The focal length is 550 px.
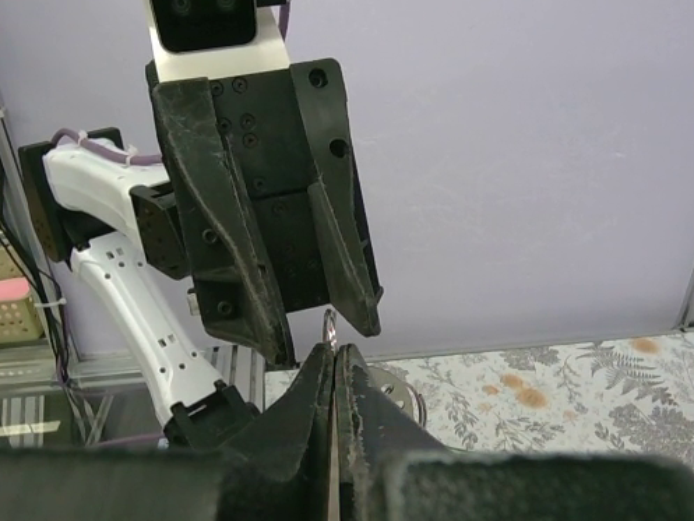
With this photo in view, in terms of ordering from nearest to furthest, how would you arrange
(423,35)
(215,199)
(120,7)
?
(215,199), (120,7), (423,35)

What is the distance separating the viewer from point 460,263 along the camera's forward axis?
838 mm

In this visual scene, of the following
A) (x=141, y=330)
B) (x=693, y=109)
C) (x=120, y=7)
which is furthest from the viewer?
(x=693, y=109)

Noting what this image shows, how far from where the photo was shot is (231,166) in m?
0.205

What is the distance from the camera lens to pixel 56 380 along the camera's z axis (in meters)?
0.788

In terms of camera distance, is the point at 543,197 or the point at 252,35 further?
the point at 543,197

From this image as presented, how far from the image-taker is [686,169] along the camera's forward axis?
2.668 feet

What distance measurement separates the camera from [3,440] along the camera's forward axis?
680 mm

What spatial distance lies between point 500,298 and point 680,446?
1.051 ft

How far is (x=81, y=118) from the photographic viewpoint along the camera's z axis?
0.682 metres

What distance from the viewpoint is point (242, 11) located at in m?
0.229

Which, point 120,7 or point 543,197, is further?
point 543,197

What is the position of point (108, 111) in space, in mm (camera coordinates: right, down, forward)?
(-297, -186, 682)

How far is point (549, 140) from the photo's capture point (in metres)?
0.769

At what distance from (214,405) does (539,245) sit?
1.833 ft

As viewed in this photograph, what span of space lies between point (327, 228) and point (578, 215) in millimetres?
728

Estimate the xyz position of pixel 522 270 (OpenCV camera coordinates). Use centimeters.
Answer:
(27.5, 1.6, 85.7)

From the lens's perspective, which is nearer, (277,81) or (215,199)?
(215,199)

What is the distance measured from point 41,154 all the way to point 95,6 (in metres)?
0.242

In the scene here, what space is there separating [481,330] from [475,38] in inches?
17.52

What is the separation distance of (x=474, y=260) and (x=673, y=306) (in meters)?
0.379

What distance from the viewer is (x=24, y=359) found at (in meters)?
0.839

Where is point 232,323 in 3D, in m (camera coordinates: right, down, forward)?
(-0.046, 0.025, 0.219)
